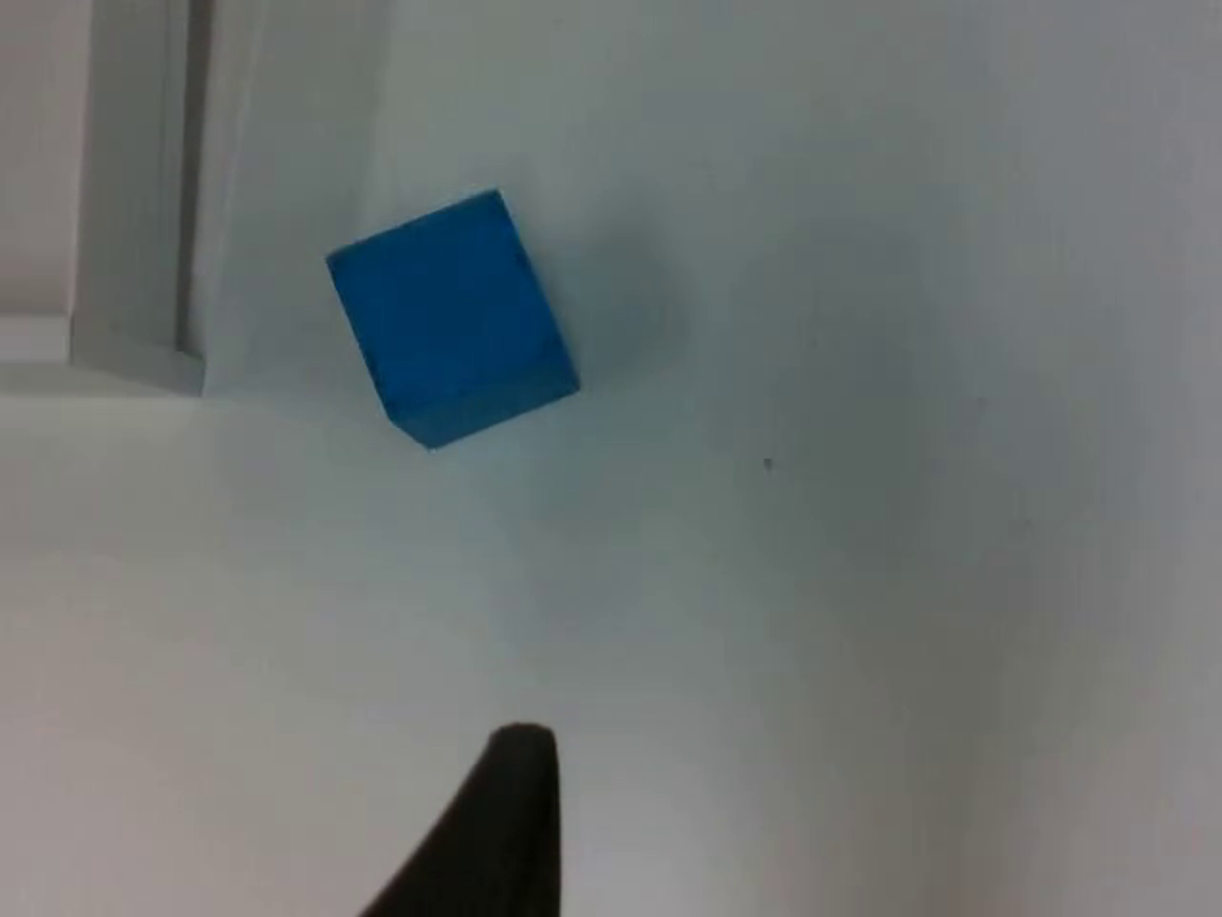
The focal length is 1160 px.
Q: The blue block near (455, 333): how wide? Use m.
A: I'd put it at 0.048 m.
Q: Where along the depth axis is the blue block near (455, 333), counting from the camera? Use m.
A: Approximately 0.299 m.
